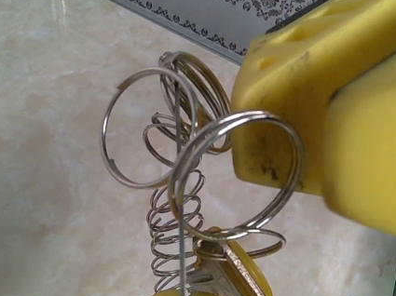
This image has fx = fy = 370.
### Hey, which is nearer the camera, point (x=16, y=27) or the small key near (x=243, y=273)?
The small key near (x=243, y=273).

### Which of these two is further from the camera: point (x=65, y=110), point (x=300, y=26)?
Point (x=65, y=110).

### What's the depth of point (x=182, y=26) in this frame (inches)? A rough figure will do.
28 in.

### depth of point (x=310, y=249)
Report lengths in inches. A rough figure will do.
16 in.

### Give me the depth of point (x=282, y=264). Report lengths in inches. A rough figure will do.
16 in.

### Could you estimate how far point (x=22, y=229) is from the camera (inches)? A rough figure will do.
14 in.

